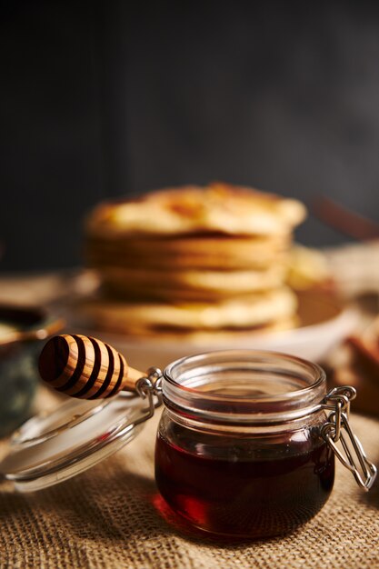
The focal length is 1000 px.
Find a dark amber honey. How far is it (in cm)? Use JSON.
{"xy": [244, 485], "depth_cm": 44.8}
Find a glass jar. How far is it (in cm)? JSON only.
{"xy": [244, 443], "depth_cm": 45.3}
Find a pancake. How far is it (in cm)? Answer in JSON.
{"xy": [193, 263], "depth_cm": 75.2}
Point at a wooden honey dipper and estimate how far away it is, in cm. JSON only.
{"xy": [85, 367], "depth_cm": 45.5}
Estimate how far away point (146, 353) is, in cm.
66.8
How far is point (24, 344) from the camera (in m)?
0.60
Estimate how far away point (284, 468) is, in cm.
45.1
